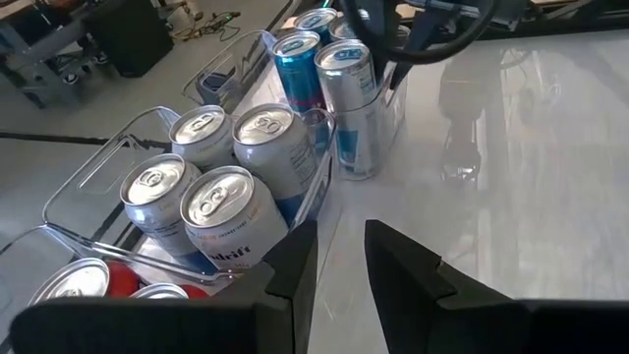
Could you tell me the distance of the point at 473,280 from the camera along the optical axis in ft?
0.213

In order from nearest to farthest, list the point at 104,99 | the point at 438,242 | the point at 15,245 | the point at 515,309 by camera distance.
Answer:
the point at 515,309 → the point at 438,242 → the point at 15,245 → the point at 104,99

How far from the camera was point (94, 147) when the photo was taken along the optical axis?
95.45 inches

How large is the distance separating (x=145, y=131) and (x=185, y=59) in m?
1.155

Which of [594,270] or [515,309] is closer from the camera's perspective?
[515,309]

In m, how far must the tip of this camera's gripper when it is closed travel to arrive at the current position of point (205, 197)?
0.143

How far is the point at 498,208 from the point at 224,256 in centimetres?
25.0

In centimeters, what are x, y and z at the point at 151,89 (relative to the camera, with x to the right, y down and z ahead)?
(-151.3, -82.8, 289.6)

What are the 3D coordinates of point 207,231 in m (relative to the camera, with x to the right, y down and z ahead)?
(-0.070, 0.033, 0.204)

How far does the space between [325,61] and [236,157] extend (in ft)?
0.396

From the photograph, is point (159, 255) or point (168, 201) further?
point (159, 255)

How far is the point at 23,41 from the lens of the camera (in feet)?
8.886

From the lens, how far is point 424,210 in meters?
0.318

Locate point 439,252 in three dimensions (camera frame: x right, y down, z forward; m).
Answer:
(0.110, 0.065, 0.285)

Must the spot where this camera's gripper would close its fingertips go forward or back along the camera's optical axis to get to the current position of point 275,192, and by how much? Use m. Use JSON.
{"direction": "forward", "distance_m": 0.157}

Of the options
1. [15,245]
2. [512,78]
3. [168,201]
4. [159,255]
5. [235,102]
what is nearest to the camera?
[168,201]

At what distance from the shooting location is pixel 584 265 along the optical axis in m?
0.250

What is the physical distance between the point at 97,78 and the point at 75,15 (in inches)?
24.34

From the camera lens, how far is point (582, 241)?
262 mm

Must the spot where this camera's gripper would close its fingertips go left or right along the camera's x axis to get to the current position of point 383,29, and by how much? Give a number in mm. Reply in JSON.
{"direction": "right", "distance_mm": 48}

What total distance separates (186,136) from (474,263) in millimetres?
274

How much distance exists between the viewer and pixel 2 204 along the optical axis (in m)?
2.187

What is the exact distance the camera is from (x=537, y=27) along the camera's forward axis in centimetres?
47.0

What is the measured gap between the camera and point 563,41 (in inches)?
17.72

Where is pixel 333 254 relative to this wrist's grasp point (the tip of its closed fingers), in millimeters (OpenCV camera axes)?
(6, 53, 200)

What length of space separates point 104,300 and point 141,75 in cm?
377.5

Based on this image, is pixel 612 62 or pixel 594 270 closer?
pixel 594 270
